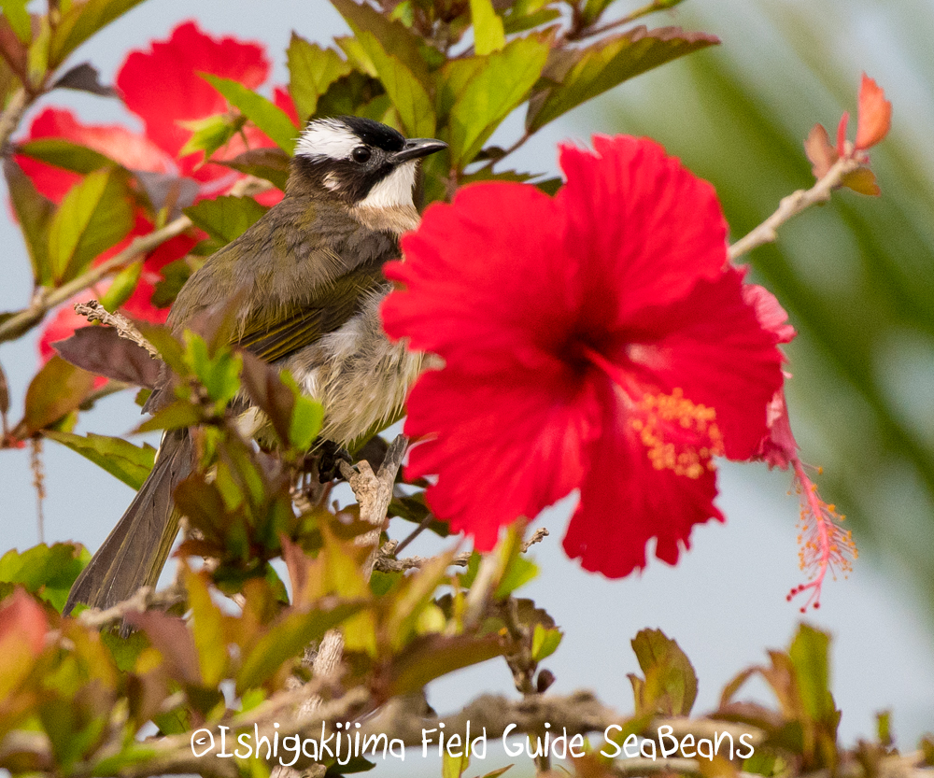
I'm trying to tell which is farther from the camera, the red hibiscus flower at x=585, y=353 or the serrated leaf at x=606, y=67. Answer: The serrated leaf
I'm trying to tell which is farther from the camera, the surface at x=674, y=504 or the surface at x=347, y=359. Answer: The surface at x=347, y=359
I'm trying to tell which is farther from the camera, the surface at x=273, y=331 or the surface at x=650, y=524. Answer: The surface at x=273, y=331
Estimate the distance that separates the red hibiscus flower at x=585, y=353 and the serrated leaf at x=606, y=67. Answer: About 6.9 inches
